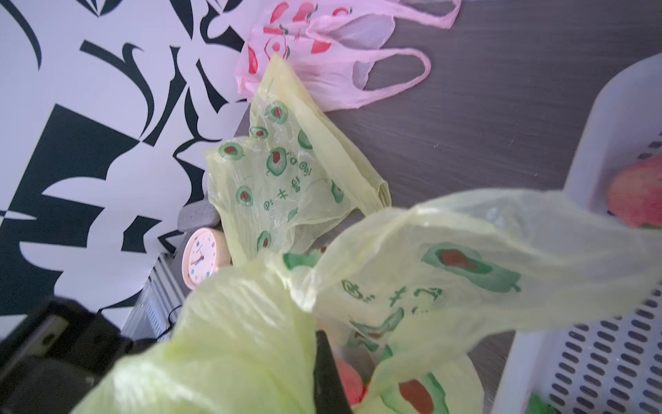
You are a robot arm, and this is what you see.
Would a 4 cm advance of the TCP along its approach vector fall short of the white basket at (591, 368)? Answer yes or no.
Yes.
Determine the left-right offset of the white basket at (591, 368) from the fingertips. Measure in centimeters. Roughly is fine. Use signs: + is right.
24
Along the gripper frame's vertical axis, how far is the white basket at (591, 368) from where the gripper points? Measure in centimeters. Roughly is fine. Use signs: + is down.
12
